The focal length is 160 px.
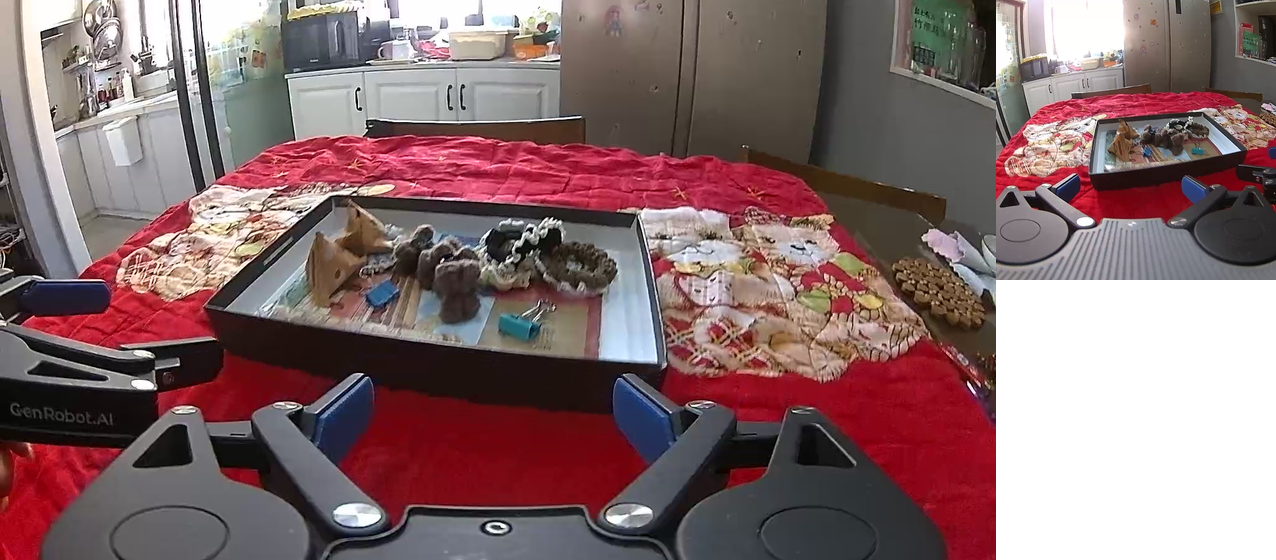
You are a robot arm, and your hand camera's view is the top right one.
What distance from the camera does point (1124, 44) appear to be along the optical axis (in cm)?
129.3

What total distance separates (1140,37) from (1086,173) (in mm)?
1408

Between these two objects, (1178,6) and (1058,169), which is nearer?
(1058,169)

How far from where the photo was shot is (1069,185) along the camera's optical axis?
0.393 feet

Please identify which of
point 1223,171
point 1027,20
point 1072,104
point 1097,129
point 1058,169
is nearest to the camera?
point 1223,171

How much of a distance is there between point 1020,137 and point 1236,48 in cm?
165.9

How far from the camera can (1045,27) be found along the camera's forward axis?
62.87 inches

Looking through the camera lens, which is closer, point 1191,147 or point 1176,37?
point 1191,147

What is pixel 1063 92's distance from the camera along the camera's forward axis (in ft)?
5.86

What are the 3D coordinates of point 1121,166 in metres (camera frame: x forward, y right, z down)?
(0.314, -0.028, 0.053)

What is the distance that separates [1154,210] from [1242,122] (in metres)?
0.46

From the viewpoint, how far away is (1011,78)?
154.7 centimetres

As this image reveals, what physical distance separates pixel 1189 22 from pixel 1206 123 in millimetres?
1384

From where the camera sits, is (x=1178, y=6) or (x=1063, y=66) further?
(x=1063, y=66)

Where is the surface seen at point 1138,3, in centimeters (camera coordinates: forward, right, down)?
(108.3, 3.0, -125.4)

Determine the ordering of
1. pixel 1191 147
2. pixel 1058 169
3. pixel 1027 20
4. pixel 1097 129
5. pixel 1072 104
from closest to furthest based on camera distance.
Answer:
1. pixel 1058 169
2. pixel 1191 147
3. pixel 1097 129
4. pixel 1072 104
5. pixel 1027 20

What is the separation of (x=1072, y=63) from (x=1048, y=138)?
6.080 feet

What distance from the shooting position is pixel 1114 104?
62.5cm

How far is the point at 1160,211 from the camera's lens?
229 mm

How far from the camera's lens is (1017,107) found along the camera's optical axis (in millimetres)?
1719

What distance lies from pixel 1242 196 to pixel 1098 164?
28.0 cm

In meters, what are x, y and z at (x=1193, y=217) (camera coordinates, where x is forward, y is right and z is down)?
(0.064, 0.026, 0.035)

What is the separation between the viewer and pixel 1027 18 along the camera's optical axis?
1431mm
